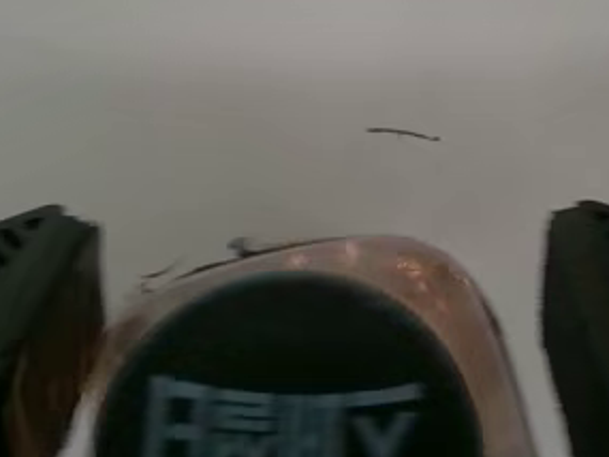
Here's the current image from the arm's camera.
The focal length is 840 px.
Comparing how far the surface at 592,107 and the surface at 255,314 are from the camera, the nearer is the surface at 255,314.
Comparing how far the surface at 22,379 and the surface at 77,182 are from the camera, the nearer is the surface at 22,379.
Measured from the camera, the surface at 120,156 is 10.6in away.
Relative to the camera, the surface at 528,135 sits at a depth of 10.2in.
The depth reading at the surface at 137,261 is 10.2in.
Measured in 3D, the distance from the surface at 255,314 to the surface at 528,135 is 7.6in.
